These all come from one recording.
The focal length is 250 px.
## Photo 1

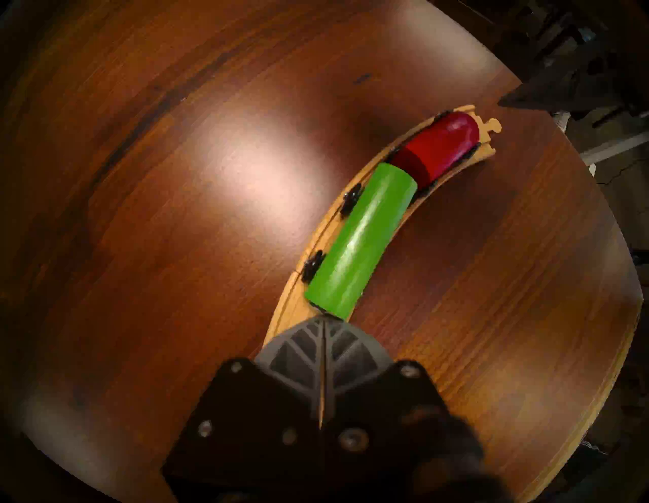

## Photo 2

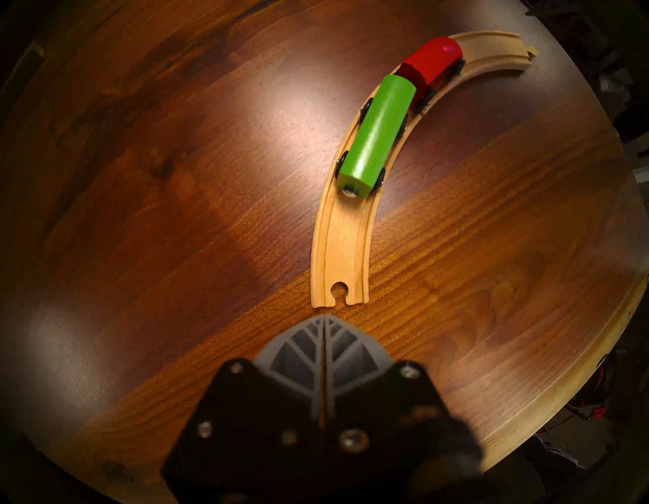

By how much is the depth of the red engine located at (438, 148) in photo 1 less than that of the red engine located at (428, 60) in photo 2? 2.1cm
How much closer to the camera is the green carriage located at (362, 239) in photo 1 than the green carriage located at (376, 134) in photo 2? 2.8cm
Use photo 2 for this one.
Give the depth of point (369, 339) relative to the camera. approx. 9.8cm
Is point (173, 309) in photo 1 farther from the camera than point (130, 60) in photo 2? no
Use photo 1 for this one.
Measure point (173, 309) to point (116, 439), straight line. approx. 10.6cm
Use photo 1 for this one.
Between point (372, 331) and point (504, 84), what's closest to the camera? point (372, 331)
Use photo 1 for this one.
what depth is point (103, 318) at approx. 13.1cm
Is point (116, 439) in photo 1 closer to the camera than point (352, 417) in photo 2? no
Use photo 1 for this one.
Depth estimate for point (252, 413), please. approx. 6.1cm
